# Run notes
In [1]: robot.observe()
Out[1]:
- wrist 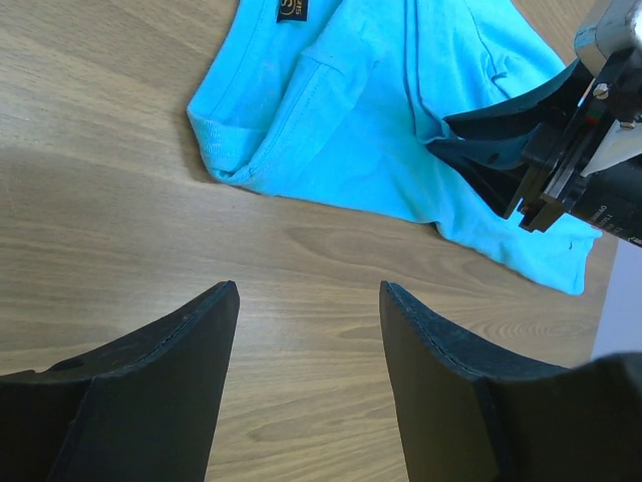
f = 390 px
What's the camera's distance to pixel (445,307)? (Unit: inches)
About 15.0 in.
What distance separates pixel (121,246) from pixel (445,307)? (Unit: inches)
About 11.7 in.
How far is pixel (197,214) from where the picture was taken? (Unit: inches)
About 8.3 in.
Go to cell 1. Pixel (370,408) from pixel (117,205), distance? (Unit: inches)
About 10.0 in.
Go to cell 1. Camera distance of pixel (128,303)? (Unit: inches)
About 7.7 in.
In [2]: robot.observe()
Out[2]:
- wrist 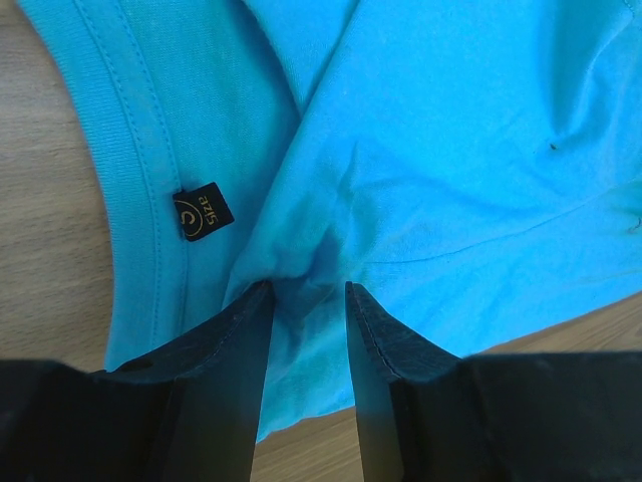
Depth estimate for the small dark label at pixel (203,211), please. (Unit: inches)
About 4.8 in.
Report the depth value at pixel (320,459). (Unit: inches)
About 7.8 in.
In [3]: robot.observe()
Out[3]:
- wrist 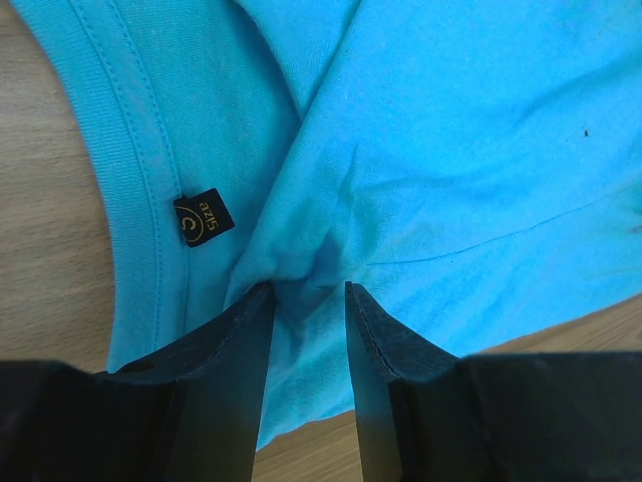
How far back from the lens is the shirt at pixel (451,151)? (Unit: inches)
About 6.1 in.
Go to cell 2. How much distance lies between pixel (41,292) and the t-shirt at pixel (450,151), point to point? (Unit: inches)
About 6.0 in.
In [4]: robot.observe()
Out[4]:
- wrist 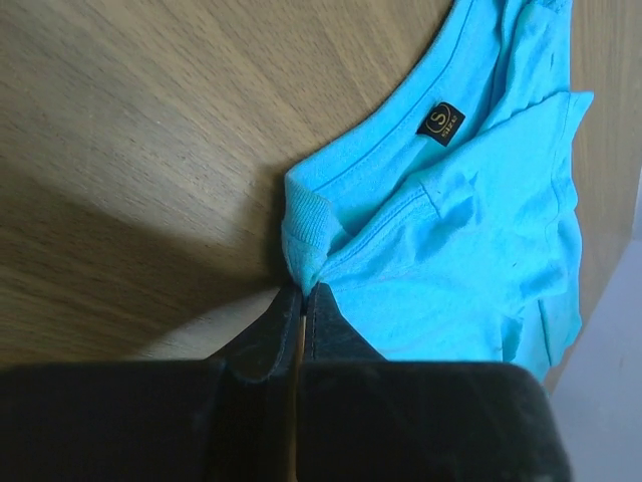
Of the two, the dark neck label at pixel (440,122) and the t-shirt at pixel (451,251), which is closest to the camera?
The dark neck label.
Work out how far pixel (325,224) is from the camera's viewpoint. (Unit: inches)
About 5.4 in.
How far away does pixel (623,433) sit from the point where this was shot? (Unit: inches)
About 27.8 in.
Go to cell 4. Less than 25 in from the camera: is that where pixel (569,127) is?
Yes.
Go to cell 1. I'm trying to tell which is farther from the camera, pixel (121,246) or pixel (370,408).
Pixel (370,408).
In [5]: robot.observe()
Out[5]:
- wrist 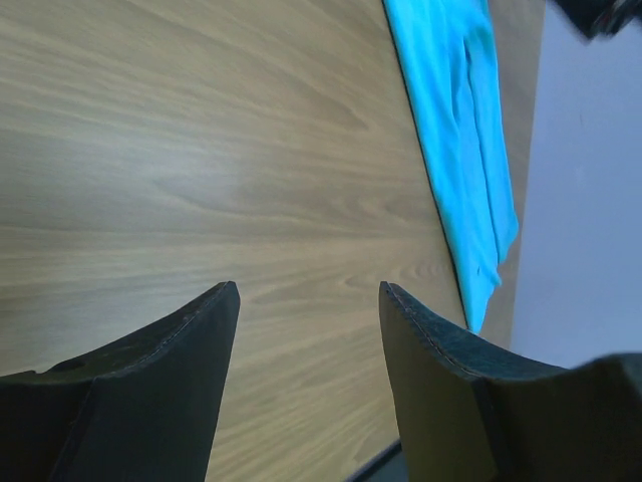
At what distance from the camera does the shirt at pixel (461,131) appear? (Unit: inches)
About 18.0 in.
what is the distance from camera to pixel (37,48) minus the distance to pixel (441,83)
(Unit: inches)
About -9.9 in.
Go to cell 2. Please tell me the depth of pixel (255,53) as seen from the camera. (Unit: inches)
About 4.7 in.
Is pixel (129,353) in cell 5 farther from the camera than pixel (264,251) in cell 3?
No.
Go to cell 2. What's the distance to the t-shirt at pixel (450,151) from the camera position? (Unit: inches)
About 6.1 in.
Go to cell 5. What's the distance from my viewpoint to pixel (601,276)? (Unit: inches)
About 28.2 in.
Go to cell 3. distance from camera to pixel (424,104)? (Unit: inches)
About 5.7 in.
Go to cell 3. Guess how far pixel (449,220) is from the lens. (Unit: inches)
About 6.2 in.
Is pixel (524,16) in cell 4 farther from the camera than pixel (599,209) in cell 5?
No.
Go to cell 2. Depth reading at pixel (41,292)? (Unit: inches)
About 4.8 in.
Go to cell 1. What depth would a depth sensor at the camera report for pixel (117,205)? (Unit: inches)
About 7.3 in.
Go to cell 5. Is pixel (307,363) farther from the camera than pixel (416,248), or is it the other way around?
Pixel (416,248).
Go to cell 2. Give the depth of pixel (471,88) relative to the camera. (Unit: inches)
About 5.9 in.
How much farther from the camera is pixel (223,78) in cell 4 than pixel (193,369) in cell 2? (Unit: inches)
1.6 in.
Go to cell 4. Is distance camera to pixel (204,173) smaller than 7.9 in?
Yes.
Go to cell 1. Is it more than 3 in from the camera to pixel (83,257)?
Yes.
